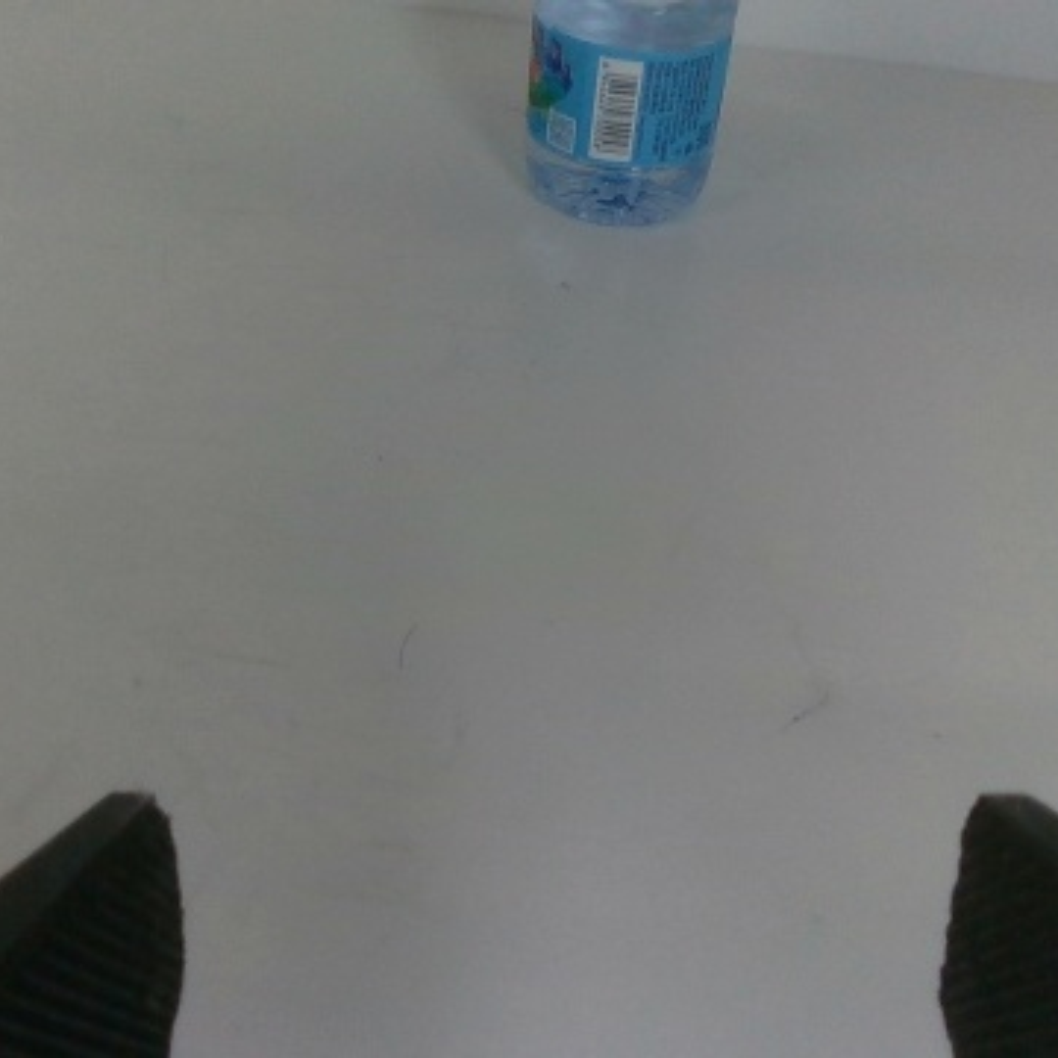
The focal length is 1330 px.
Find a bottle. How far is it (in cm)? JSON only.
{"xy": [630, 63], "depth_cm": 43.5}
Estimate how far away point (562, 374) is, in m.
0.40
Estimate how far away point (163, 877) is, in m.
0.11
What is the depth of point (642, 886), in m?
0.27
